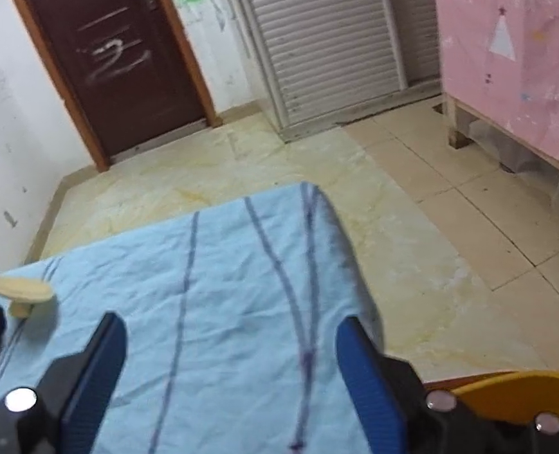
1. Compute the norm of the vector from the surface at column 26, row 256 to the surface at column 346, row 336. Roughly is fine.
2122 millimetres
2. Compute the norm of the vector from the surface at column 233, row 141 to the surface at column 528, row 402. Roughly is fine.
2180 millimetres
3. Compute the norm of the vector from the surface at column 53, row 73 to the surface at column 541, row 77. Roughly is fine.
2541 millimetres
4. The surface at column 528, row 402 or the surface at column 26, row 256, farther from camera?
the surface at column 26, row 256
5. Which is closer to the camera if you compare the surface at column 6, row 278 and the surface at column 541, row 77?
the surface at column 6, row 278
6. Checking: how far is the surface at column 346, row 336 from my camera right now? Roughly is fine.
113 millimetres
7. Let me know the depth of the surface at column 233, row 141. Roughly is fine.
2291 millimetres
8. Estimate how far from the lens the surface at column 53, row 73 is. Roughly is fine.
2065 millimetres
